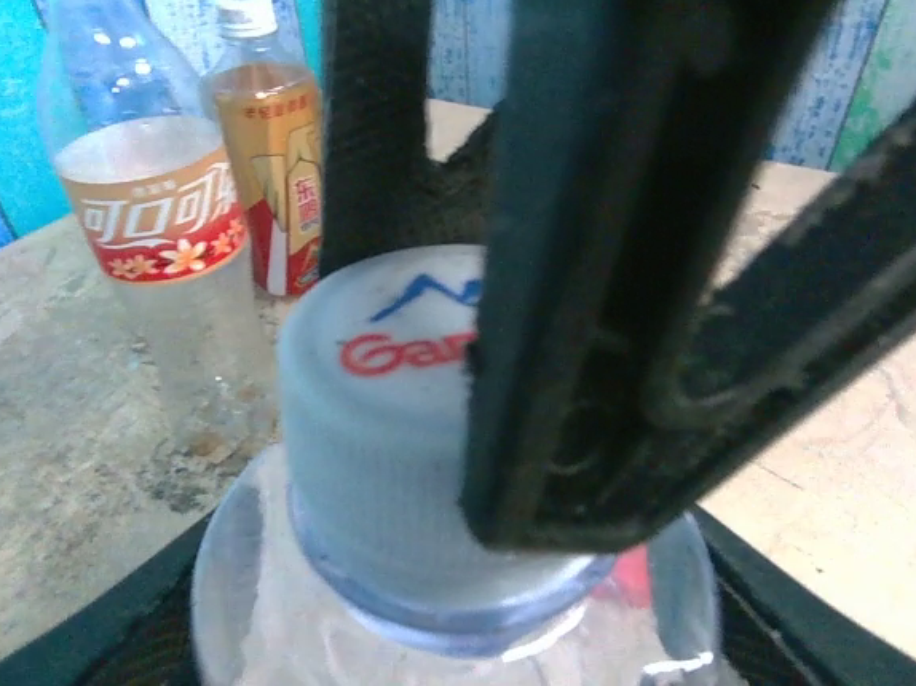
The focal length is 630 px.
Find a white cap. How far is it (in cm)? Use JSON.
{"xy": [244, 11], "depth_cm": 33.4}
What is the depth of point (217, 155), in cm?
24.0
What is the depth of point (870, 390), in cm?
34.4
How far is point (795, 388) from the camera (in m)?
0.041
